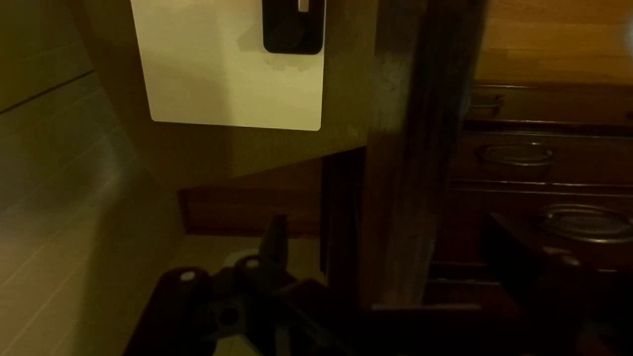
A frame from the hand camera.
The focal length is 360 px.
how far apart the black fitting located at <292, 29> and the surface at <240, 313>
Report lengths in cm. Roughly is fine.
=> 29 cm
please estimate depth for the white plate located at <198, 73>
Report lengths in cm. Roughly is fine.
=> 40 cm
Depth of the black fitting located at <292, 29> from the viewer, in cm? Roughly is fine.
=> 34 cm
The surface at <567, 239> — depth, in cm? Roughly is fine.
=> 34 cm
Can you tell how far the surface at <25, 248> is from the camera, in cm? Roughly is fine.
=> 51 cm
Where along the depth axis is the surface at <108, 72>, counting from the camera, in cm? Roughly is fine.
=> 41 cm
